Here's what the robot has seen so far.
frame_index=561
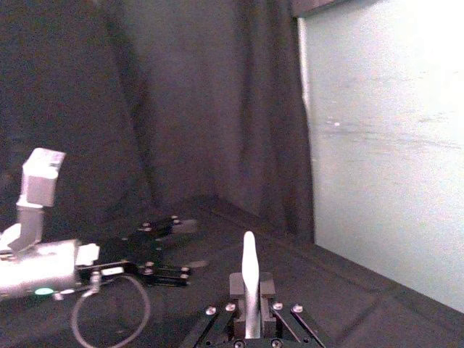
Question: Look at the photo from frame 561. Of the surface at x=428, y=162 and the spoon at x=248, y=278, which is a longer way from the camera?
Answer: surface at x=428, y=162

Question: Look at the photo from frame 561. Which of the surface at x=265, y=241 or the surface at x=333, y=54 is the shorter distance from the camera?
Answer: surface at x=265, y=241

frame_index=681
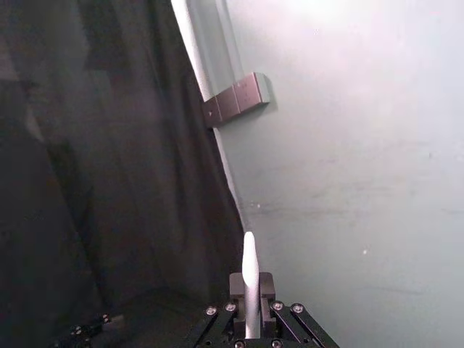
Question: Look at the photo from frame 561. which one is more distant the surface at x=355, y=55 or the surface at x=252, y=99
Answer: surface at x=252, y=99

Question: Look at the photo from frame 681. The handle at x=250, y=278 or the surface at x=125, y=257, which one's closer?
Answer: handle at x=250, y=278

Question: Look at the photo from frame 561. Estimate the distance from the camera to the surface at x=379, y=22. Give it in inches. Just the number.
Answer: 24.1

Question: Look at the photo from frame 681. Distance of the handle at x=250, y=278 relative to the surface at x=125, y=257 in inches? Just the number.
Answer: 32.1

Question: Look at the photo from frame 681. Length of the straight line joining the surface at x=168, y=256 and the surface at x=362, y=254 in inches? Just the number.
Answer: 22.8

